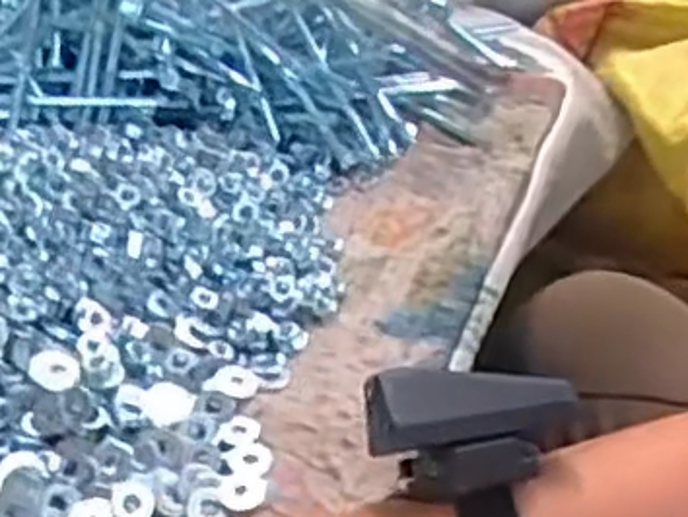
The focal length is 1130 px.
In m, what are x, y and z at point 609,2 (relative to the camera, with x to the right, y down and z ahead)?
(0.194, -0.187, 0.810)

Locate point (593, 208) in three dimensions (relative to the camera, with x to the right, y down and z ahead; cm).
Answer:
(19.4, -3.9, 86.9)

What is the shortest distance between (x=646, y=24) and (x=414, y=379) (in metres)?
0.525

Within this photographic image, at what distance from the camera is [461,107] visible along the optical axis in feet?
2.349

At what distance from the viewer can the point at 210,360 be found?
1.822 feet

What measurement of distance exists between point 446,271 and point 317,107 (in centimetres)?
15.5

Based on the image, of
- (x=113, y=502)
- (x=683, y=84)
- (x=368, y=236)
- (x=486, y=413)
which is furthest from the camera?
(x=683, y=84)

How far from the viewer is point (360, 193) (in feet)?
2.178

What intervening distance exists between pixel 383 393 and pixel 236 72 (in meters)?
0.358

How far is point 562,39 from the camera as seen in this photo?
2.591ft

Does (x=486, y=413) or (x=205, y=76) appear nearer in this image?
(x=486, y=413)

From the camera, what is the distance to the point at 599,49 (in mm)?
809

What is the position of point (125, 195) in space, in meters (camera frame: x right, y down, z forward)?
(-0.112, -0.033, 0.586)

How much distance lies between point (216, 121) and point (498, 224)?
0.627 ft

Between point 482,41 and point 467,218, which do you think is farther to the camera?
point 482,41

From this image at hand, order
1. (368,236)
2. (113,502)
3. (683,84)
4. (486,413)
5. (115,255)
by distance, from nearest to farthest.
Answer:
(486,413), (113,502), (115,255), (368,236), (683,84)

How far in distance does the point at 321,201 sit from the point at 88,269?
0.516ft

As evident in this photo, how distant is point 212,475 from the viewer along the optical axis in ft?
1.675

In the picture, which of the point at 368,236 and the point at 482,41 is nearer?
the point at 368,236

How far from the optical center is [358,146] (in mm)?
687

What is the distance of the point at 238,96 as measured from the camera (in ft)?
2.273

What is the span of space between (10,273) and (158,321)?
7.3cm

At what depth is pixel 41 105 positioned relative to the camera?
0.657 metres
